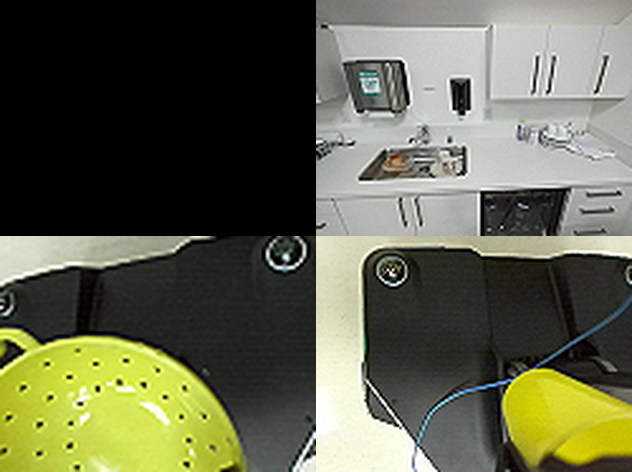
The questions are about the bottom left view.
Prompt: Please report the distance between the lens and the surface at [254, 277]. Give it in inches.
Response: Close to 16.7 inches.

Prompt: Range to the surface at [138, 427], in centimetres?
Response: That's 15.6 centimetres.

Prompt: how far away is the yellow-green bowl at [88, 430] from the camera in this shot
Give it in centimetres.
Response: About 15.7 centimetres.

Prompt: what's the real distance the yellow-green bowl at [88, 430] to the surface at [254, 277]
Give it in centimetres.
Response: Just about 35.2 centimetres.

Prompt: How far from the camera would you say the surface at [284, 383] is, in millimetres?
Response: About 383 millimetres from the camera.

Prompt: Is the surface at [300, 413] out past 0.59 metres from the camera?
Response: No

